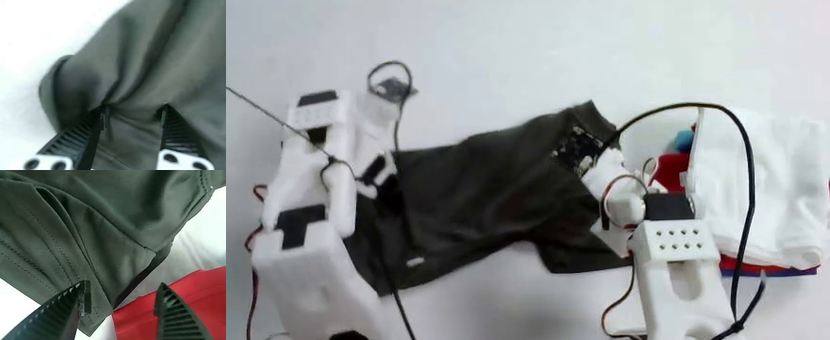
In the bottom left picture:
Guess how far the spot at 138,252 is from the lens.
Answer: Around 164 mm.
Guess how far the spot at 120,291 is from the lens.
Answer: Around 172 mm.
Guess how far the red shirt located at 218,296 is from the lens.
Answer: Around 148 mm.
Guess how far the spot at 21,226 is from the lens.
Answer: Around 147 mm.
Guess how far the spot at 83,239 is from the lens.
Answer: Around 159 mm.
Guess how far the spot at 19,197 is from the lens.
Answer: Around 141 mm.
